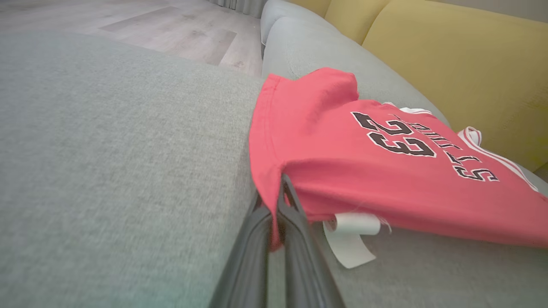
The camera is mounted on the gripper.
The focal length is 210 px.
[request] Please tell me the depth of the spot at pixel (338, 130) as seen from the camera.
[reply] 0.196 metres
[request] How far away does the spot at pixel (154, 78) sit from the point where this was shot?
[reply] 0.214 metres
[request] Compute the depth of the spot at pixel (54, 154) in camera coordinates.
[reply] 0.118 metres
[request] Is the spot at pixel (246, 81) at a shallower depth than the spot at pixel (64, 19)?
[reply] yes
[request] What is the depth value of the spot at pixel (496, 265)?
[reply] 0.156 metres
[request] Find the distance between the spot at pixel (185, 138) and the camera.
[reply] 0.157 metres
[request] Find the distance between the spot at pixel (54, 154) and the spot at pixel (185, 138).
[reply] 0.076 metres
